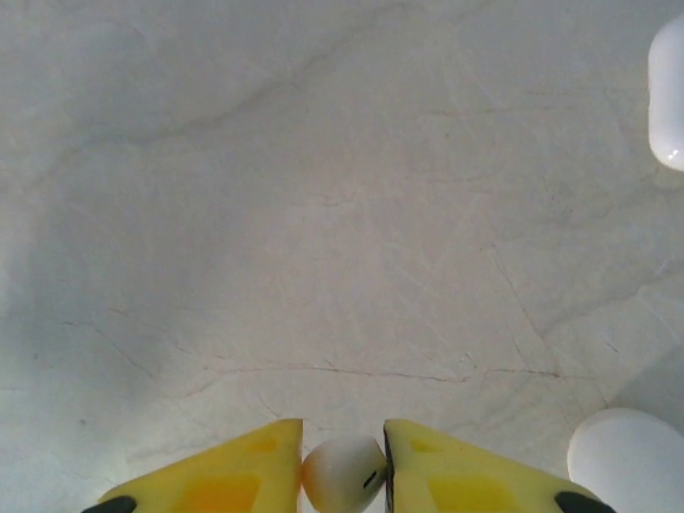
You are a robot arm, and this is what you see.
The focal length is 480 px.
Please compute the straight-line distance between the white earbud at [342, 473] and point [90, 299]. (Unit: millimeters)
~264 mm
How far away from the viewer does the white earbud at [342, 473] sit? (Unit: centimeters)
~8.5 cm
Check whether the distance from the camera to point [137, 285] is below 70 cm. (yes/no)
yes
